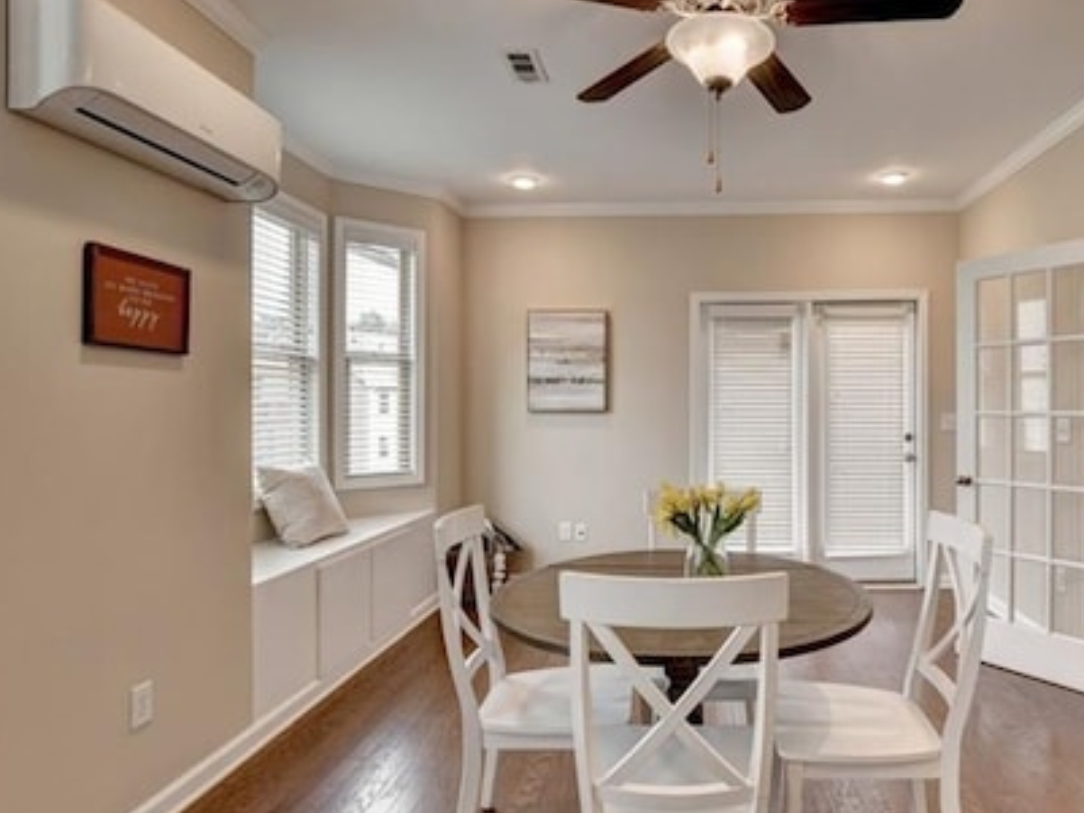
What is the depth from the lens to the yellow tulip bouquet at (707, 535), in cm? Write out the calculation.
Opposite edges: (652, 508), (760, 508)
True size parallel to the image plane ≈ 31.5 cm
Size in pixels = 760 − 652 = 108 px
Focal length ≈ 780 px
Distance from the camera = focal length × true size / size in pixels = 780 × 31.5 / 108 = 227.5 cm
